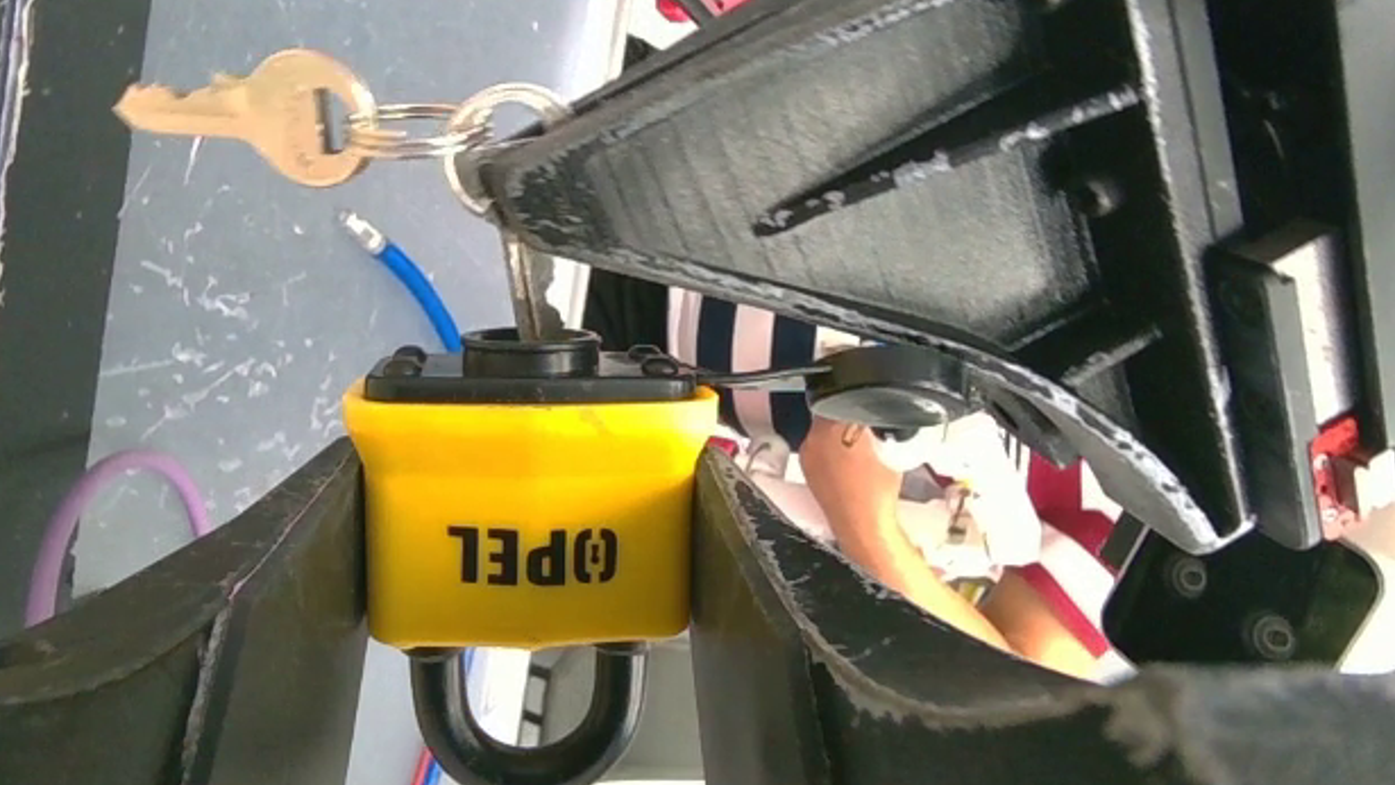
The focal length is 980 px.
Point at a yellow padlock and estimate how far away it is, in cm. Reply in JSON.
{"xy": [531, 441], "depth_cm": 12.4}
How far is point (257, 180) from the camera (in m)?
0.401
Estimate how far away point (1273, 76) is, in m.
0.126
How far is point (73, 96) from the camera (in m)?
0.313
